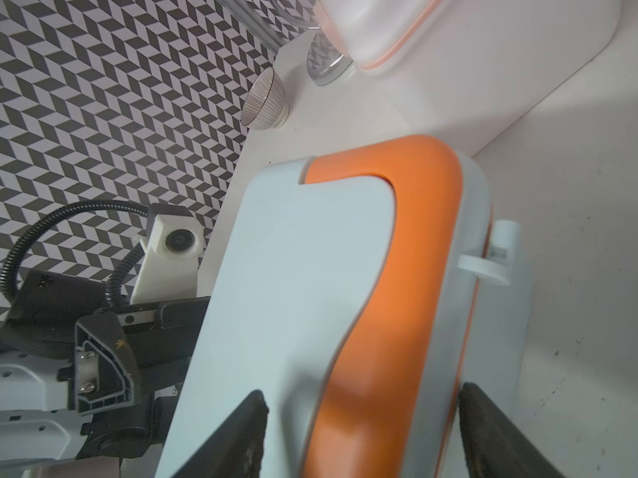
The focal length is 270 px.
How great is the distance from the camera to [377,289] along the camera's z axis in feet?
0.26

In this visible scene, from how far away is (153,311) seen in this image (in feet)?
0.71

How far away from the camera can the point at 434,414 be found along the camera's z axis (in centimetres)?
7.0

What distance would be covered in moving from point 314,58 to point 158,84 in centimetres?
34.7

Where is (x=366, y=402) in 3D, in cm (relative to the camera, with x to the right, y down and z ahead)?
(1.3, 4.2, 7.0)

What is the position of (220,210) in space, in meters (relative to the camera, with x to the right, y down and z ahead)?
(-0.230, -0.063, 0.670)

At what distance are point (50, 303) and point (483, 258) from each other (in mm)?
282

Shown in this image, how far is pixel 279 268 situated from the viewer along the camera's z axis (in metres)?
0.12

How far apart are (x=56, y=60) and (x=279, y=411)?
69.9 cm

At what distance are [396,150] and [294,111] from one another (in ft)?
1.59

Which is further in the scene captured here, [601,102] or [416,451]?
[601,102]

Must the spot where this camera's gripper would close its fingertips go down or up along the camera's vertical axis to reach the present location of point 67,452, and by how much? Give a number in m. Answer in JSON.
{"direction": "down", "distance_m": 0.180}

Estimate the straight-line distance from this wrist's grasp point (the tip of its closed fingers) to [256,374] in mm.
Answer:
40

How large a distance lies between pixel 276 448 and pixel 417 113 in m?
0.20

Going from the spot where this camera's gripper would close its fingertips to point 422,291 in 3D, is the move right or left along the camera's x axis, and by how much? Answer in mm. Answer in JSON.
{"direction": "right", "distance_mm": 19}

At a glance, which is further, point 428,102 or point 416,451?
point 428,102

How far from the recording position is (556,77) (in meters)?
0.19

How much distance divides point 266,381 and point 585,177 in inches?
9.15

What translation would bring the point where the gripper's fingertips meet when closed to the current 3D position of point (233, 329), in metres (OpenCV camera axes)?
(-0.052, -0.011, 0.046)

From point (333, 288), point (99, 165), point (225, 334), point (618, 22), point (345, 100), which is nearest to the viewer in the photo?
point (333, 288)

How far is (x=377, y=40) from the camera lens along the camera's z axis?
152mm

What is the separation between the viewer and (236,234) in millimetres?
168

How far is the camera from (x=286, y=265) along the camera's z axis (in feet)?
0.40

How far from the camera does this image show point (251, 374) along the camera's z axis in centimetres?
11.4

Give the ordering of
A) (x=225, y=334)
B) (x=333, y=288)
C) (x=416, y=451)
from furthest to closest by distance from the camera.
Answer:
(x=225, y=334)
(x=333, y=288)
(x=416, y=451)

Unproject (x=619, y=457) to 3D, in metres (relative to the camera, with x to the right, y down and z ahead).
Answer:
(0.159, 0.108, 0.122)

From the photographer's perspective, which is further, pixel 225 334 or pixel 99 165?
pixel 99 165
